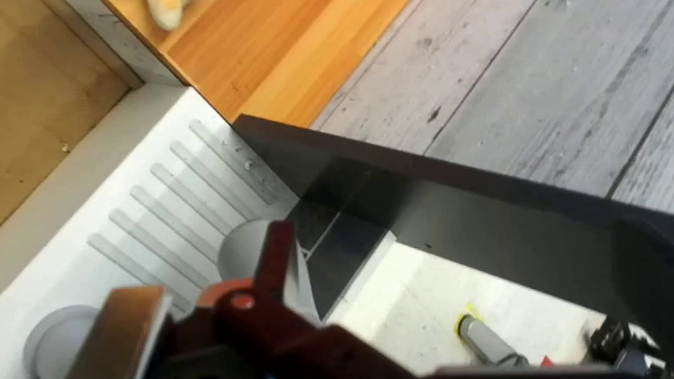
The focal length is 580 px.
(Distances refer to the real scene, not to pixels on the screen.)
distance from pixel <365, 200> to pixel <408, 21> is roughly 17.4 centimetres
The distance separating pixel <568, 21> and pixel <273, 339> is roughly 30.1 centimetres.
distance from pixel <490, 63> to pixel <376, 246> is roughly 13.1 centimetres
The estimated depth of pixel <568, 21> from the camera is 33.2 centimetres.
Seen from the camera, pixel <490, 63> lies at a depth of 34.9 centimetres.
